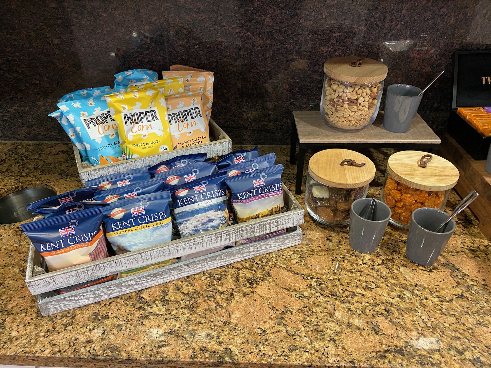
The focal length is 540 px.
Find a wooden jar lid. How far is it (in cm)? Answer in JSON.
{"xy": [422, 175], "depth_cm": 96.3}
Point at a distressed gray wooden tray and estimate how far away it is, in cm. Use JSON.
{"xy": [159, 251], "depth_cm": 88.4}
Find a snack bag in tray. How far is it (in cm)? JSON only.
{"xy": [141, 122], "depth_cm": 103.6}
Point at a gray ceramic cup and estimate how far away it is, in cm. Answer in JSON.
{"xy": [427, 236], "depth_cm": 90.5}
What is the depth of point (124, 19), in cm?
108.4
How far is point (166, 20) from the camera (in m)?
1.088
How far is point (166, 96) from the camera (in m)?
1.079
